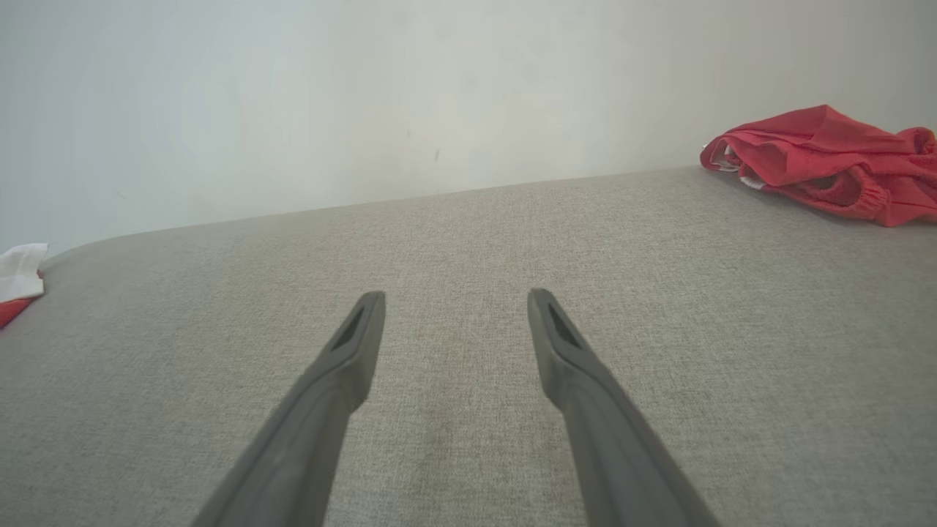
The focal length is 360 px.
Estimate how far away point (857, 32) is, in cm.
38.1
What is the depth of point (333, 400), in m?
0.078
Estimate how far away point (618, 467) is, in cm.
6.2
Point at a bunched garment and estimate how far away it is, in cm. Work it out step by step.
Location: (828, 165)
Endpoints: (814, 207), (836, 111)
Size in the image = sqrt((836 - 814)^2 + (207 - 111)^2) = 98 px
True size ≈ 6.3 cm
Depth = focal length * true size / size in the image = 360 * 6.3 / 98 = 23.1 cm
